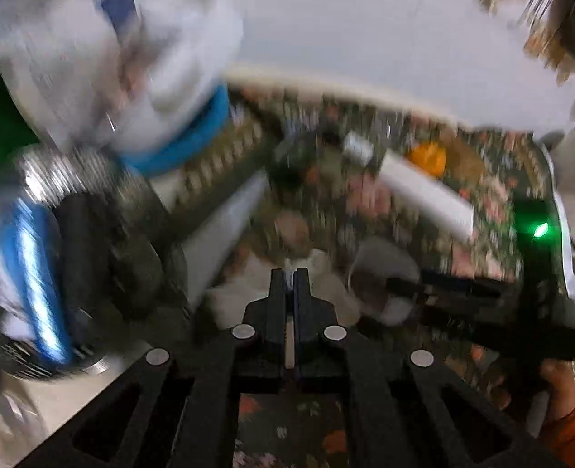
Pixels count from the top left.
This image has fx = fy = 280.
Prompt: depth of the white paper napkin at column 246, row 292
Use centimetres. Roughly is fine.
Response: Looks like 23 centimetres.

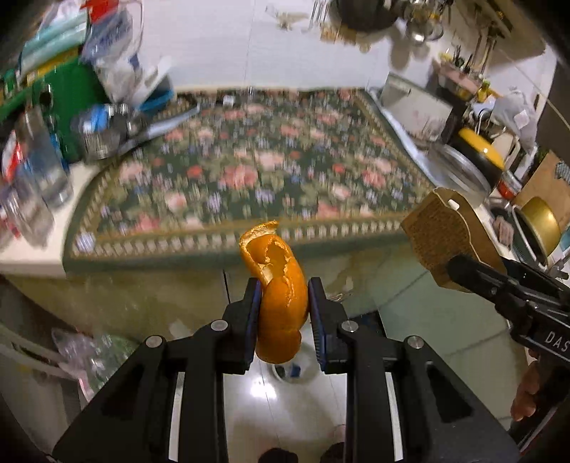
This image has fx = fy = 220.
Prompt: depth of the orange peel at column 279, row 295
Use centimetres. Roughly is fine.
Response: Looks like 10 centimetres.

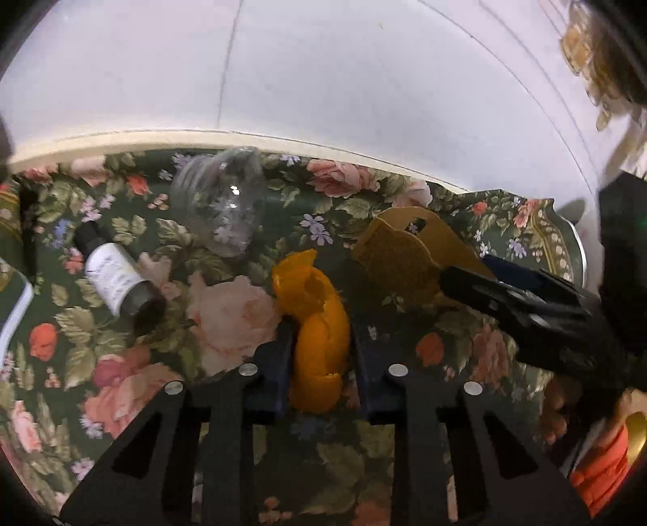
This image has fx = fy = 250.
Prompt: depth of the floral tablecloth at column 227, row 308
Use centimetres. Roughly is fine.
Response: Looks like 13 centimetres.

